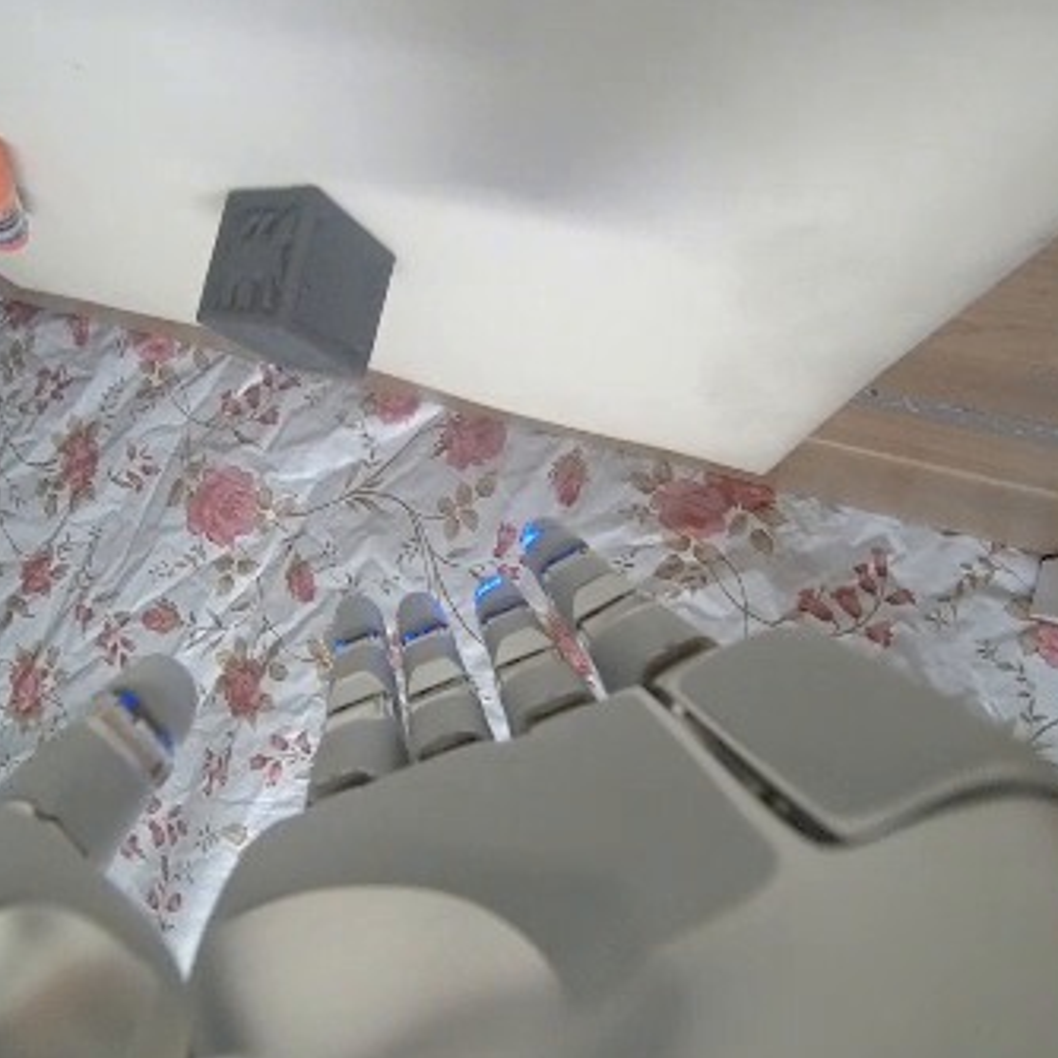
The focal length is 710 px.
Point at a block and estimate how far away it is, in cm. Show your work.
Position in the image: (299, 264)
Edges: (212, 256), (384, 297)
Span in the image = sqrt((384 - 212)^2 + (297 - 256)^2) = 177 px
Actual span: about 7.4 cm
Distance from the camera = focal length * actual span / span in the image = 710 * 7.4 / 177 = 29.7 cm
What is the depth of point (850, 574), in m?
0.57
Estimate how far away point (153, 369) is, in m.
0.78
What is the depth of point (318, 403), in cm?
71.8
